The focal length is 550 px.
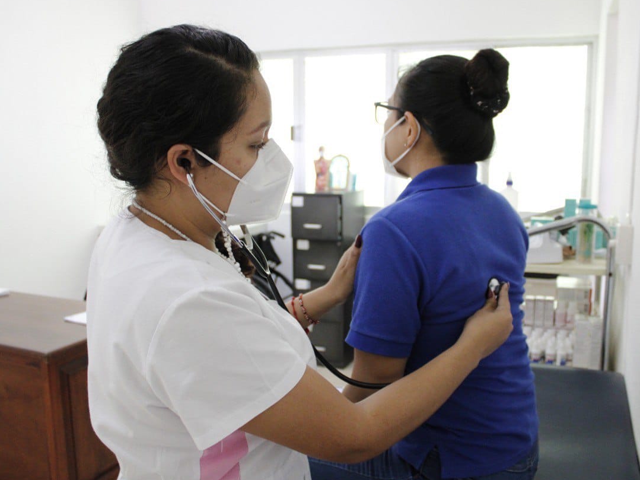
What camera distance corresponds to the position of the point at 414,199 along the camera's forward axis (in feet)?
3.41

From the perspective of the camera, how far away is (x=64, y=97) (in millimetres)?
3719

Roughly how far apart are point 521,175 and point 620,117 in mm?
1576

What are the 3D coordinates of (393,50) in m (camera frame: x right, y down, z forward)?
(0.54, -1.39, 4.04)

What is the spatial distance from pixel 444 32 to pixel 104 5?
8.14 ft

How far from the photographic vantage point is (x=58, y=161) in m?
3.68

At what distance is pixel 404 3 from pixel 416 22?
0.16 m

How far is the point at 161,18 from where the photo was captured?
4.51 metres

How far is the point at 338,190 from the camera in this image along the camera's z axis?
3.98m

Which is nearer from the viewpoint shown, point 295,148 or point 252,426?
point 252,426

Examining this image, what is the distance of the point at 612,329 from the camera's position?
2261 millimetres

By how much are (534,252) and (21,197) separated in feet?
9.79

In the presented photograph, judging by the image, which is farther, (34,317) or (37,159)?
(37,159)

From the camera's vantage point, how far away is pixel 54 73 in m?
3.64

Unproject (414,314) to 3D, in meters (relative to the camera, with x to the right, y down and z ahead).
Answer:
(0.17, 0.13, 0.98)

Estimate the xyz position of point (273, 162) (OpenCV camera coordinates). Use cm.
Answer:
(-7, -12, 88)

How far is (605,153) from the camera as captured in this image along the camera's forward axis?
9.90ft

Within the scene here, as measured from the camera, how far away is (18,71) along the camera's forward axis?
3387 millimetres

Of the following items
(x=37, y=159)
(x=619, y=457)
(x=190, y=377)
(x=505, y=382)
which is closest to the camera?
(x=190, y=377)

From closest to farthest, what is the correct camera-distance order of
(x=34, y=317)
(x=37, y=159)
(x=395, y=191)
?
(x=34, y=317)
(x=37, y=159)
(x=395, y=191)

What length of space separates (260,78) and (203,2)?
406 cm

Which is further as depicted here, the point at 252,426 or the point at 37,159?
the point at 37,159

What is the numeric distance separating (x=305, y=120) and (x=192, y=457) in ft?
12.6
